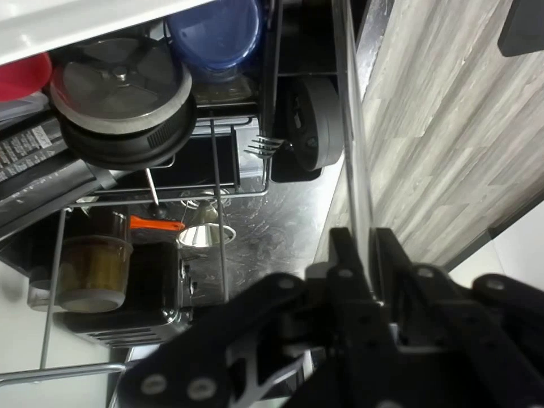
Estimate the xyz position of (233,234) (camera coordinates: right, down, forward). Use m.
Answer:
(-0.096, 0.076, 1.044)

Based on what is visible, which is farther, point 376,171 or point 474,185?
point 474,185

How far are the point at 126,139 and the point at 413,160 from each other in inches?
103.96

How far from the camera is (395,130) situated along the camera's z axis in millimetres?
2390

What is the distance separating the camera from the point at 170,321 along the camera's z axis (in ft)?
3.330

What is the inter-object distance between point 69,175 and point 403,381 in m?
0.356

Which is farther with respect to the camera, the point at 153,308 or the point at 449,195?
the point at 449,195

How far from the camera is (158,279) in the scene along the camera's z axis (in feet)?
3.378

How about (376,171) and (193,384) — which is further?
(376,171)

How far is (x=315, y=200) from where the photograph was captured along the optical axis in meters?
0.917

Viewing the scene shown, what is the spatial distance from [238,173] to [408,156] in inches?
92.80

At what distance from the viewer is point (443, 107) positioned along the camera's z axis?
7.333ft

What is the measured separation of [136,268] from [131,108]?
2.662ft

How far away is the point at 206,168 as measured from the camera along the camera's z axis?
0.502m

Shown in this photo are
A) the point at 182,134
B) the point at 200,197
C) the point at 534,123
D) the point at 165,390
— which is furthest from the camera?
the point at 534,123

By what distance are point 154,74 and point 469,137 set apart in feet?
8.496

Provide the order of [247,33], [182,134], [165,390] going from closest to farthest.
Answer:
1. [165,390]
2. [247,33]
3. [182,134]

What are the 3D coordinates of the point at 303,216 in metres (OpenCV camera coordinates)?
(0.076, 0.029, 0.989)

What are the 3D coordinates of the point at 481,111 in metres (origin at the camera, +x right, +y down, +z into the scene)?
(1.181, -0.518, 2.295)

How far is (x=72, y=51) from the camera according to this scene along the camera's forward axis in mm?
311

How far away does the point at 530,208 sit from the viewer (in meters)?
3.486

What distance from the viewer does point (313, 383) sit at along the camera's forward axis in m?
0.086

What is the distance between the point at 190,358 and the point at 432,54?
207.5 centimetres
